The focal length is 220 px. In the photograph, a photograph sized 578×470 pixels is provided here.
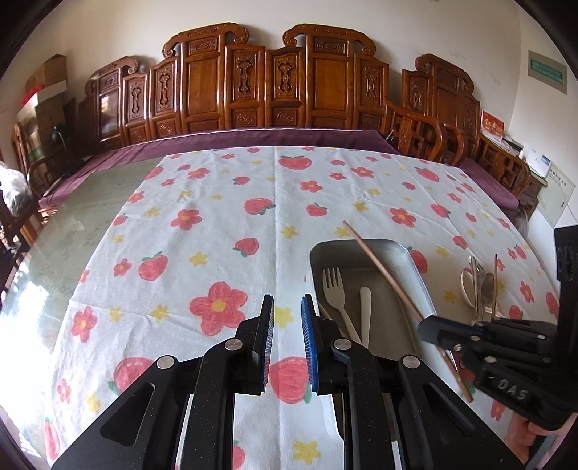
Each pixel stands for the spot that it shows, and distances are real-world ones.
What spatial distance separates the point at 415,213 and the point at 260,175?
1.078 ft

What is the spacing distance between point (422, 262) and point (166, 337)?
1.189 feet

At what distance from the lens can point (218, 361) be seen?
0.222 ft

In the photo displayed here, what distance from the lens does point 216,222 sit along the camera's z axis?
1.145ft

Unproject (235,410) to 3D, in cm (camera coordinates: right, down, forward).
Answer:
(-5.0, 16.2, 15.5)

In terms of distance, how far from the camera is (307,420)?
0.151 meters

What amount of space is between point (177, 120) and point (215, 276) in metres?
1.208

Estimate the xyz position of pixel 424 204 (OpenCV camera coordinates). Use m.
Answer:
(0.291, -0.069, 0.416)

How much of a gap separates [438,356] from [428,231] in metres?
0.250

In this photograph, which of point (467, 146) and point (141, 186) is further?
point (467, 146)

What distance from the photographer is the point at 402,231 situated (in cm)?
34.5

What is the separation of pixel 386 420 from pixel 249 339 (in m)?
0.061

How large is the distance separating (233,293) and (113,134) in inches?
60.92

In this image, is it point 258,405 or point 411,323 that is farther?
point 411,323

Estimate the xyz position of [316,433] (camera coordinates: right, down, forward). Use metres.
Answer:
(0.025, 0.178, 0.140)

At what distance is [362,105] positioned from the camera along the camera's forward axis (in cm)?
106.2

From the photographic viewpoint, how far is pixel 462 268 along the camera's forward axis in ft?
0.941

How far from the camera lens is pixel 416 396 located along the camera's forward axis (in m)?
0.045

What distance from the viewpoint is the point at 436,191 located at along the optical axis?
18.43 inches

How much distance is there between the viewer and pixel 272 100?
1050 mm

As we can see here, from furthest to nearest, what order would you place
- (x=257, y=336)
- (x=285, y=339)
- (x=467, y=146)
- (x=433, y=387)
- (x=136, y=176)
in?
(x=467, y=146)
(x=136, y=176)
(x=285, y=339)
(x=257, y=336)
(x=433, y=387)

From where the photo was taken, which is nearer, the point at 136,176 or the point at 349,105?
the point at 136,176

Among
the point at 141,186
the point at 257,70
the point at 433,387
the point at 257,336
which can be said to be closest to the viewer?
the point at 433,387
